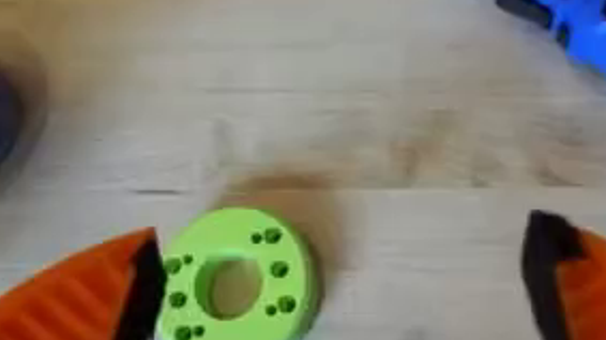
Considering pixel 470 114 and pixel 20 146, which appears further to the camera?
pixel 20 146

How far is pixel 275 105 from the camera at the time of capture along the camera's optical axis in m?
0.478

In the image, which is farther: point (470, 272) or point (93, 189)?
point (93, 189)

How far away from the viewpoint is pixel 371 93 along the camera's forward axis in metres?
0.464

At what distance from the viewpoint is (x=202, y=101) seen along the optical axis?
19.44 inches

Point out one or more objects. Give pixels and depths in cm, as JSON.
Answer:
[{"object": "lime-green disc", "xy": [238, 287], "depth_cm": 43.0}]

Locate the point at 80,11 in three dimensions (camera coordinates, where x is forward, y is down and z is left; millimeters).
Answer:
(550, -109, 153)

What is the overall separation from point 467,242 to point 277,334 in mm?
111

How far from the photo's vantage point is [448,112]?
445 mm

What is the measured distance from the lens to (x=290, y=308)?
1.358 feet

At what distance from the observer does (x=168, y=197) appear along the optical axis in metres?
0.473

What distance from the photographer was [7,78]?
0.546m

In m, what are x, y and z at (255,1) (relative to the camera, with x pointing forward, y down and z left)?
(0.512, -0.109, 0.030)

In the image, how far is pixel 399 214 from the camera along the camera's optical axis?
1.408 ft

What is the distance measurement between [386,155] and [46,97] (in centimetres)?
23.8

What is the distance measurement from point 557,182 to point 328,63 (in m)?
0.154

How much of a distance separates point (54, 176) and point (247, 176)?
13.1cm

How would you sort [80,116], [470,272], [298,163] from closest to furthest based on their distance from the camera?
[470,272]
[298,163]
[80,116]
